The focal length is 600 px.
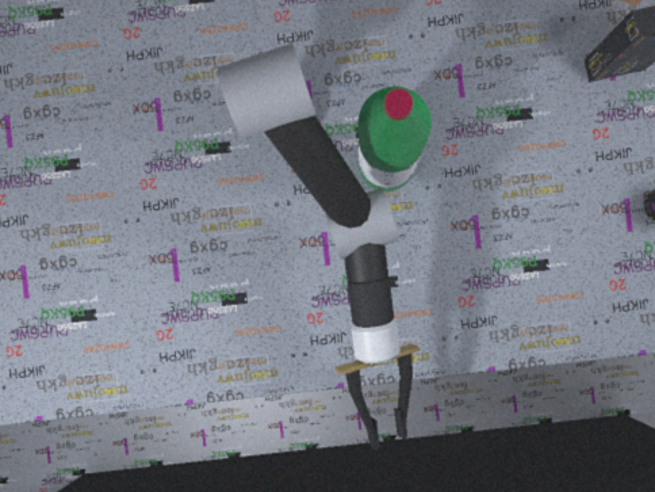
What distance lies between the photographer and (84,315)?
969 mm

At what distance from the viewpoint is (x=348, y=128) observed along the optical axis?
3.172ft

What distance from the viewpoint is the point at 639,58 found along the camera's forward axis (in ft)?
2.881

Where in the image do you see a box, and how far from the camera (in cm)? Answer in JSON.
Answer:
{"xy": [644, 38], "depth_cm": 79.0}

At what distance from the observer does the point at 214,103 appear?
98.2cm

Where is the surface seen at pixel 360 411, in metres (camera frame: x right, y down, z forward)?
(0.044, 0.221, 0.791)

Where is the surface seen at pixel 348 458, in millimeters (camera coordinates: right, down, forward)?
(50, 510, 1412)

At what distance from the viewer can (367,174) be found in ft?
2.895

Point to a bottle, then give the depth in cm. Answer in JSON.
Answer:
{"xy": [391, 137], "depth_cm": 69.3}

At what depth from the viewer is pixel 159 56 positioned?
0.993 metres

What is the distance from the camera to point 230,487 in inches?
51.27

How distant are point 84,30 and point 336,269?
54.8cm

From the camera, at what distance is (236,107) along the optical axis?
0.590m
